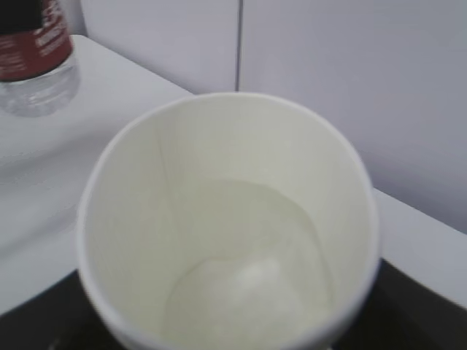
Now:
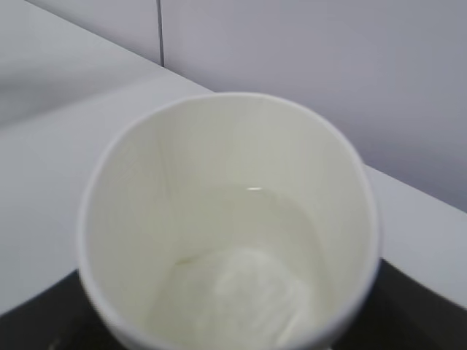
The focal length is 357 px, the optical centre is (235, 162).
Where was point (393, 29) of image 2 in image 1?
out of view
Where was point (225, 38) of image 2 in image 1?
[307, 91]
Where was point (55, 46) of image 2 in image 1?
[126, 92]
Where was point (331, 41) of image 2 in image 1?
[434, 106]
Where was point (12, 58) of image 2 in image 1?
[90, 110]
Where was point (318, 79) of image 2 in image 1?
[416, 139]
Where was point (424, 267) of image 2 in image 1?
out of view
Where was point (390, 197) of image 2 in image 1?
out of view
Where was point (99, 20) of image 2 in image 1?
[165, 62]
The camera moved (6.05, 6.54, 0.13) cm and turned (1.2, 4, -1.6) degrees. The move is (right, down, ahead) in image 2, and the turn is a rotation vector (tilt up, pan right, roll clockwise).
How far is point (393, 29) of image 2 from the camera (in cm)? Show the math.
Match in image 1: out of view, so can't triangulate
Estimated depth ~ 26.3 cm
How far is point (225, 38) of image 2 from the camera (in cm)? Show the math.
Match in image 1: (307, 91)
Lens distortion: small
Without the rotation = (307, 91) rotated by (-1.2, -4, 1.6) degrees = (283, 101)
Shift in y = 101 - 38 = 63 px
Pixels from centre = 101 - 162 = -61 px
Depth = (focal length * move down - pixels from centre * move ahead) / shift = (357 * 6.54 - (-61) * 0.13) / 63 = (2334.78 - (-7.93)) / 63 = 2342.71 / 63 = 37.2 cm
